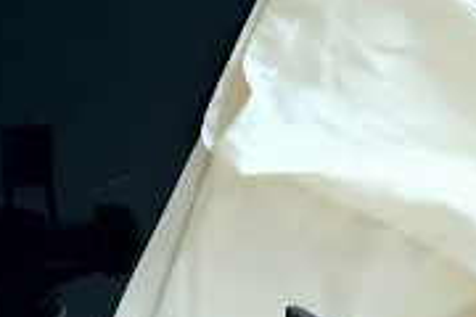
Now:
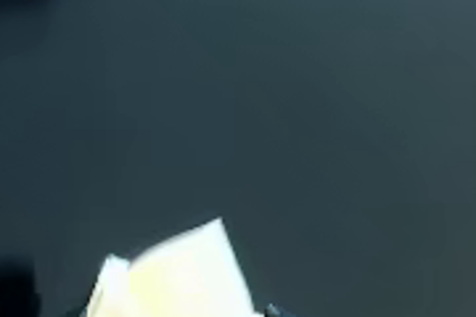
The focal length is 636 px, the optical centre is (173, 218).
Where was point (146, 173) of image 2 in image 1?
out of view
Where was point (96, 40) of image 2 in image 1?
out of view
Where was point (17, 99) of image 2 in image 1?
out of view
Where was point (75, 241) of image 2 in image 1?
out of view
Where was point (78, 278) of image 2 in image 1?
out of view
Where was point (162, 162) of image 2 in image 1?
out of view
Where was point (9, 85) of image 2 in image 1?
out of view
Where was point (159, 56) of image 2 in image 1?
out of view
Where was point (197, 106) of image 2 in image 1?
out of view
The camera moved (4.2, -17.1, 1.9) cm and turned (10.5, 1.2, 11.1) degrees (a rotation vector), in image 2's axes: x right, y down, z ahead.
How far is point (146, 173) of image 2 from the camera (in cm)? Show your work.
Match in image 1: out of view, so can't triangulate
Depth by eye ≈ 31.4 cm
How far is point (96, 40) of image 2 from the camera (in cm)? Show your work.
Match in image 1: out of view, so can't triangulate
Depth by eye ≈ 31.3 cm
